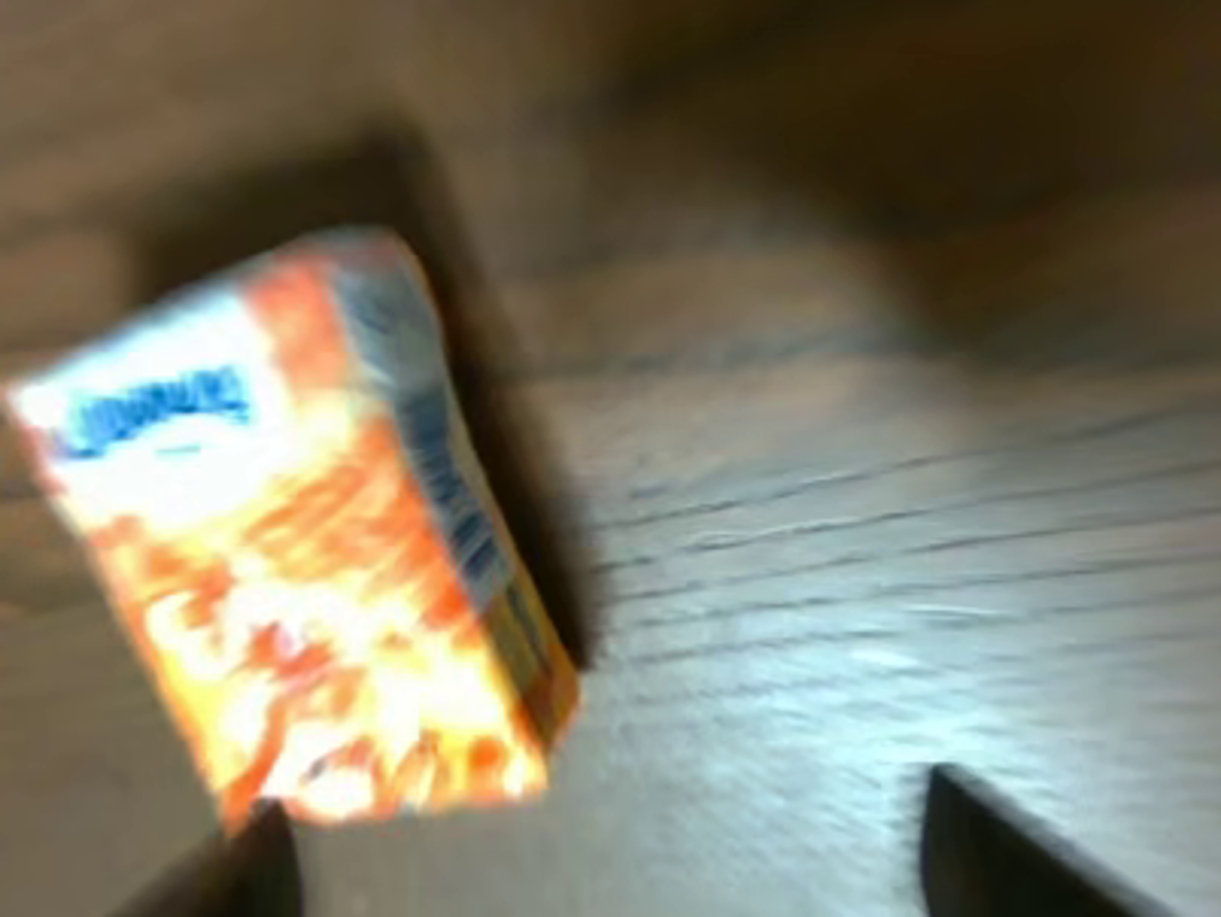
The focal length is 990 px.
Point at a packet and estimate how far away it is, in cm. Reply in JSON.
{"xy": [247, 435], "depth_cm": 11.1}
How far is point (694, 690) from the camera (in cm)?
14.4
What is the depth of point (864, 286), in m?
0.12
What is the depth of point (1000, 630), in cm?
12.7
